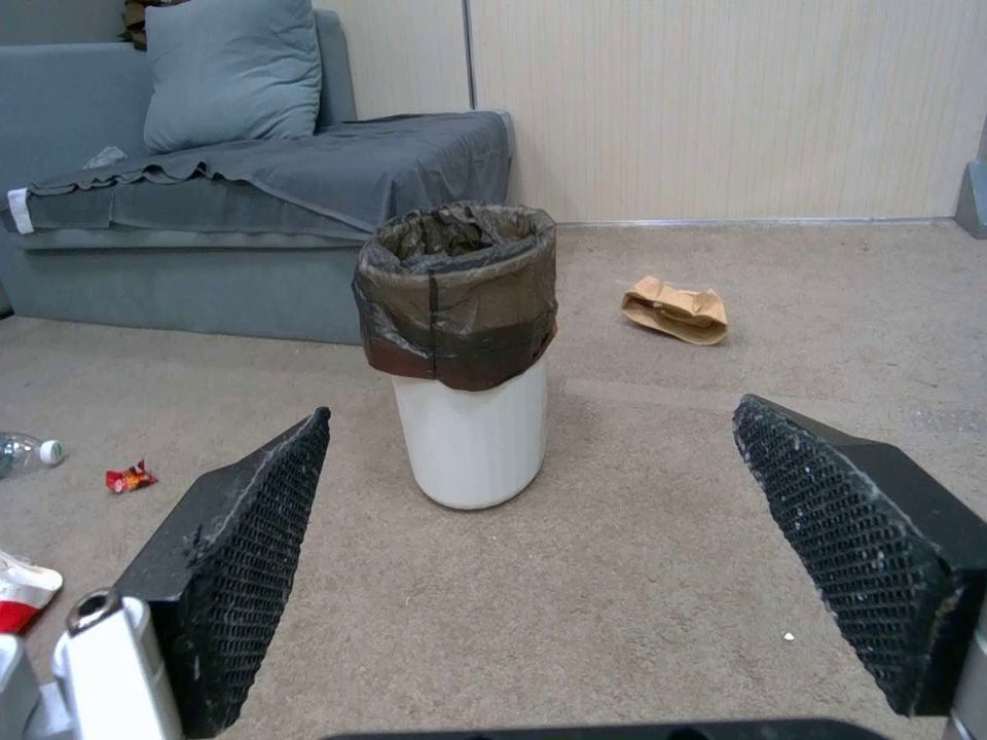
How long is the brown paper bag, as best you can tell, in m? It measures roughly 0.206 meters.
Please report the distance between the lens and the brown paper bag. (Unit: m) I'd say 0.964 meters.
